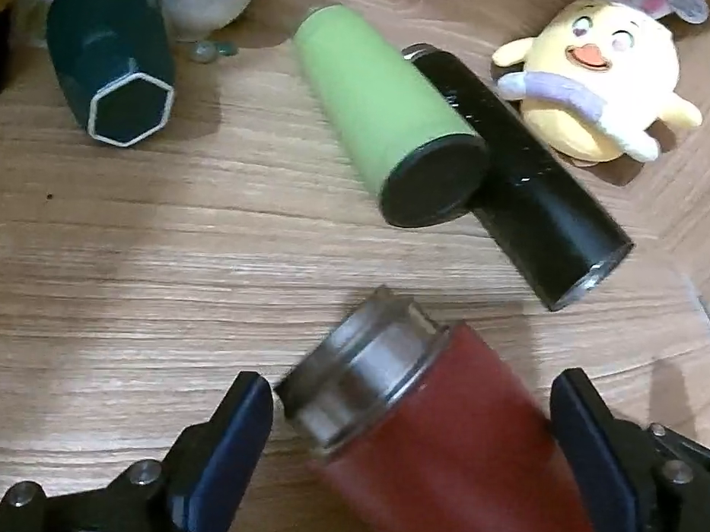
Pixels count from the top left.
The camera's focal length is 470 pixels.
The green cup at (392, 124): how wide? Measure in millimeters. 61 mm
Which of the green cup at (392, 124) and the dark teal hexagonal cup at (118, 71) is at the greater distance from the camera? the green cup
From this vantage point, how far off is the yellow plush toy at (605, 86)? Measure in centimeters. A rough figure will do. 38 cm
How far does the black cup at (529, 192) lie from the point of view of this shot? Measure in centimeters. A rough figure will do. 26 cm
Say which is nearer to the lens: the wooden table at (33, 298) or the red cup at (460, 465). the red cup
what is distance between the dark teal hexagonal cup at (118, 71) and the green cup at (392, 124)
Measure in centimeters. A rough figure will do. 14 cm
